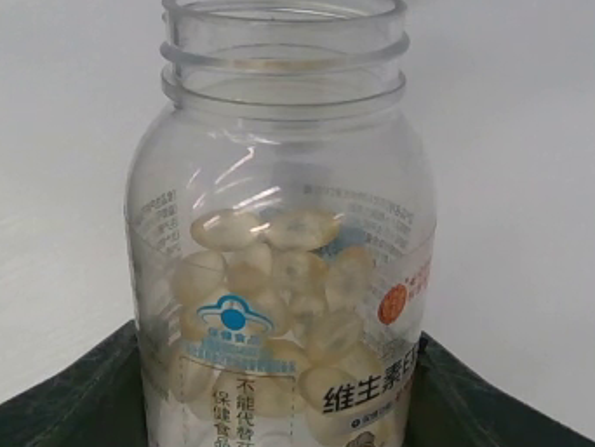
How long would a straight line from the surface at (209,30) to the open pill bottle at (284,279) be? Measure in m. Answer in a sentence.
Between the surface at (209,30) and the open pill bottle at (284,279), the distance is 0.034 meters.
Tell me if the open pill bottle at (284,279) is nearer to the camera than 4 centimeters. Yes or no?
no
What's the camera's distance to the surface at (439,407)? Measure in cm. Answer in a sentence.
In this image, the depth of the surface at (439,407) is roughly 10.2 centimeters.
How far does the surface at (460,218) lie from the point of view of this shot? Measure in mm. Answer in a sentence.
The camera is separated from the surface at (460,218) by 353 millimeters.
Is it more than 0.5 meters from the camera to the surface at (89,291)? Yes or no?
no
